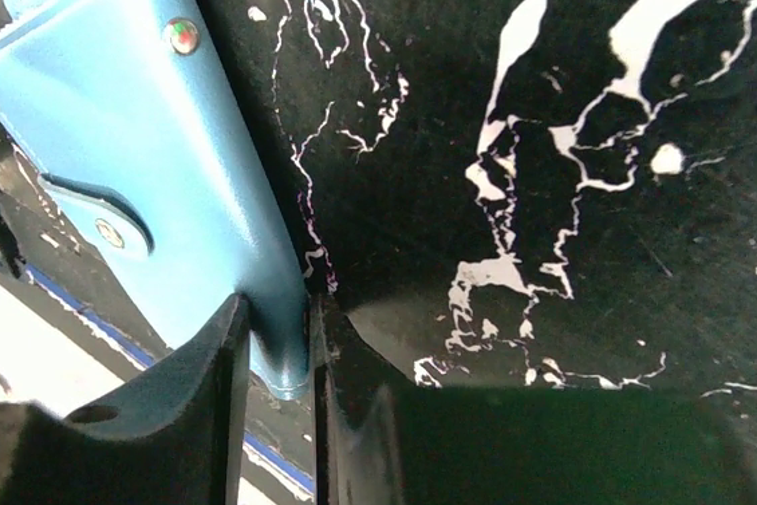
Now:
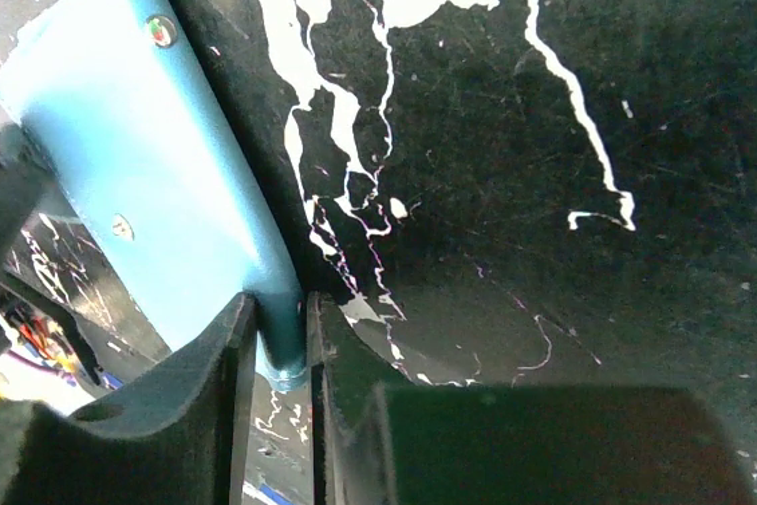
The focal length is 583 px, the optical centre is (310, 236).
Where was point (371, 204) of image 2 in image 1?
[619, 146]
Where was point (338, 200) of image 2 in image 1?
[556, 129]
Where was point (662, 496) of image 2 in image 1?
on the gripper
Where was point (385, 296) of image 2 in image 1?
[555, 266]
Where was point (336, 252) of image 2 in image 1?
[504, 198]
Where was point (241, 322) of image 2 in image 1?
on the gripper
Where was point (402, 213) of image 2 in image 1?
[672, 168]
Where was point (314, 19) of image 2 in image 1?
out of view
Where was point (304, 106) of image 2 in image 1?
out of view
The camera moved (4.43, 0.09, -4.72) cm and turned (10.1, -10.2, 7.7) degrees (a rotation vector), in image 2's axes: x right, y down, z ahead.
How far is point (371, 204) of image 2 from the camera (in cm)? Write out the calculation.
Same point in image 1: (619, 146)
Lens distortion: small
Without the rotation = (619, 146) rotated by (-10.1, 10.2, -7.7) degrees = (749, 193)
Disparity in x = 749 - 371 = 378 px
Pixels from centre = 749 - 310 = 439 px
Depth = (focal length * move right - pixels from centre * move ahead) / disparity = (583 * 4.43 - 439 * (-4.72)) / 378 = (2582.69 - (-2072.08)) / 378 = 4654.77 / 378 = 12.3 cm
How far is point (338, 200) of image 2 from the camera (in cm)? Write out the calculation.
Same point in image 1: (556, 129)
Lens distortion: small
Without the rotation = (556, 129) rotated by (-10.1, 10.2, -7.7) degrees = (671, 186)
Disparity in x = 671 - 338 = 333 px
Pixels from centre = 671 - 310 = 361 px
Depth = (focal length * move right - pixels from centre * move ahead) / disparity = (583 * 4.43 - 361 * (-4.72)) / 333 = (2582.69 - (-1703.92)) / 333 = 4286.61 / 333 = 12.9 cm
